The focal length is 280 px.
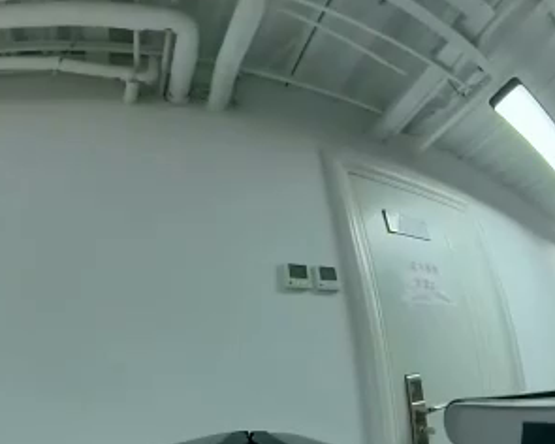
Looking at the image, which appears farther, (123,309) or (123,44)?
(123,44)

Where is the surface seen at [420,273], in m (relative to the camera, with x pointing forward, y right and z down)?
(1.197, 0.637, 0.206)

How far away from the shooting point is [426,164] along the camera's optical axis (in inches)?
70.08

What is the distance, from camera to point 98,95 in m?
1.038

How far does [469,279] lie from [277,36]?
1544 millimetres

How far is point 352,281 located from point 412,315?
0.316m

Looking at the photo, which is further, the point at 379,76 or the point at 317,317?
the point at 379,76

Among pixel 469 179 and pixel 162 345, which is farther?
pixel 469 179

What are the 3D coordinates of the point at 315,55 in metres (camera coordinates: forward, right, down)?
(1.471, 0.204, -0.877)

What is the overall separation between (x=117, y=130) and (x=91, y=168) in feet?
0.667

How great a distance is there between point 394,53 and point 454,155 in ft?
3.525

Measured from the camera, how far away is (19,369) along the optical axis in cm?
45.5

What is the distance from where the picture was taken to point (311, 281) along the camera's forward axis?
0.915m

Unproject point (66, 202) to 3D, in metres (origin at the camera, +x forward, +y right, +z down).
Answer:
(0.744, -0.629, -0.090)

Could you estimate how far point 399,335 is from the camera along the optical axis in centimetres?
96.9

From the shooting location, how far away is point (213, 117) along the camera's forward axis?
1.191 metres

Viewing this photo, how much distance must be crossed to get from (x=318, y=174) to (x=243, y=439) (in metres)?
1.211

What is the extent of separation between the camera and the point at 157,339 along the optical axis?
634 millimetres

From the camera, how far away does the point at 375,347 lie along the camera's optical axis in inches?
34.60

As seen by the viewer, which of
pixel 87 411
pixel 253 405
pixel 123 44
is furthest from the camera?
pixel 123 44

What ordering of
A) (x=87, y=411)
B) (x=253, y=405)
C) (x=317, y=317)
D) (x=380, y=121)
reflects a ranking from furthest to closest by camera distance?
(x=380, y=121) → (x=317, y=317) → (x=253, y=405) → (x=87, y=411)

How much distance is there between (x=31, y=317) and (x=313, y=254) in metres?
0.881

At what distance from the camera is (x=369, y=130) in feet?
5.449
